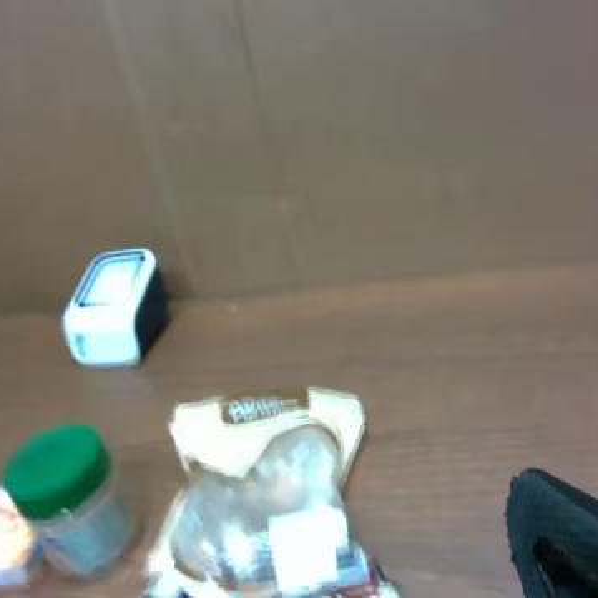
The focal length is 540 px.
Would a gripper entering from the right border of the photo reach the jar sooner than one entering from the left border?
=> No.
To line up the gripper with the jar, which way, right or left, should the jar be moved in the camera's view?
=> Right.
